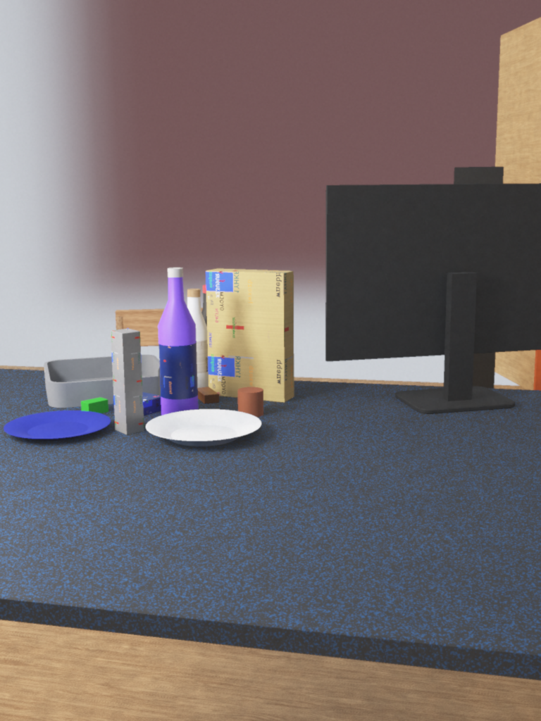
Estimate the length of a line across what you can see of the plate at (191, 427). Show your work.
Physical size ≈ 21.0 cm
Opposite edges: (146, 427), (258, 427)
Size in the image = 258 − 146 = 112 px
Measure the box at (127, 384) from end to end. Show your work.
Physical size ≈ 20.1 cm
Opposite edges: (125, 329), (130, 433)
Size in the image = √((130 − 125)² + (433 − 329)²) = 104 px
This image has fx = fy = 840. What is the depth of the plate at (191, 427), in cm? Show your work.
Distance = focal length × physical size ÷ size in the image = 840 × 21.0 ÷ 112 = 157.5 cm
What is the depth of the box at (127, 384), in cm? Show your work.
Distance = focal length × physical size ÷ size in the image = 840 × 20.1 ÷ 104 = 162.3 cm
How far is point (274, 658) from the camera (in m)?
2.556
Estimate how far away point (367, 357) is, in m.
1.747
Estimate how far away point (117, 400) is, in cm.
159.8
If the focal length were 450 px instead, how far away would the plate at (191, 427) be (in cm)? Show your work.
Distance = focal length × physical size ÷ size in the image = 450 × 21.0 ÷ 112 = 84.4 cm
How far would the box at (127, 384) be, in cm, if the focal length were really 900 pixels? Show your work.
Distance = focal length × physical size ÷ size in the image = 900 × 20.1 ÷ 104 = 173.9 cm
